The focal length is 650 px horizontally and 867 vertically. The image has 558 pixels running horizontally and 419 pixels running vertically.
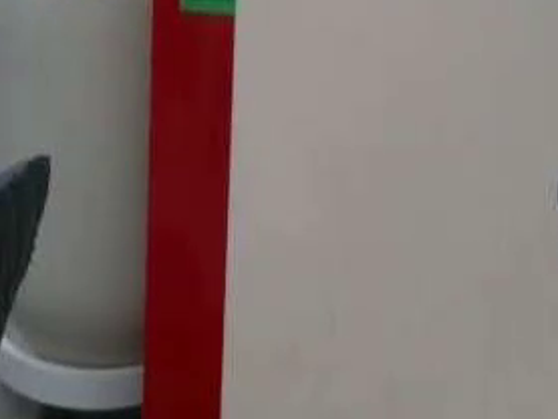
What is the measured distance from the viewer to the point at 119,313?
2.944 ft

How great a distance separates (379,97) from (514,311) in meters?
0.151

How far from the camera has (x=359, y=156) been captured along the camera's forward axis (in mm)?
506

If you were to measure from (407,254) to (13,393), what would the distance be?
0.760 metres

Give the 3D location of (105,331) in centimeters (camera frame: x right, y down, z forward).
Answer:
(-24.0, 12.7, 90.4)

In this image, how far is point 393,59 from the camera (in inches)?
19.05

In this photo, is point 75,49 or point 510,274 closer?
point 510,274

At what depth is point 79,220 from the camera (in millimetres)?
847

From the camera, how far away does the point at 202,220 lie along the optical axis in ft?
2.359

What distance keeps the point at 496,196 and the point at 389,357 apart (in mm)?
126

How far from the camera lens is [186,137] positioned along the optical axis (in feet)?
2.346

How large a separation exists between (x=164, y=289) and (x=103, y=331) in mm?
200

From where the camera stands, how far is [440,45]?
47.0 cm

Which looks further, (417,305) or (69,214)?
(69,214)

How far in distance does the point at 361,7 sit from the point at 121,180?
1.487 ft

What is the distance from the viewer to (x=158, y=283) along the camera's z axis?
74.7 cm

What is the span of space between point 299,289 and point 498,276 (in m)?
0.155

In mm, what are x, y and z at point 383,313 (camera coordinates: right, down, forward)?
(82, 61, 519)

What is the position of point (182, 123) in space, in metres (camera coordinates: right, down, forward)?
(-0.105, -0.070, 0.714)

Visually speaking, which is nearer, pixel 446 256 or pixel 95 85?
pixel 446 256

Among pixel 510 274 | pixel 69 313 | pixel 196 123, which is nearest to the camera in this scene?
pixel 510 274

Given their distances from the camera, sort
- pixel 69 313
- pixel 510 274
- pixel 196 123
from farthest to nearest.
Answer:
pixel 69 313 → pixel 196 123 → pixel 510 274

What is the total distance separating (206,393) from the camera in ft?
2.467
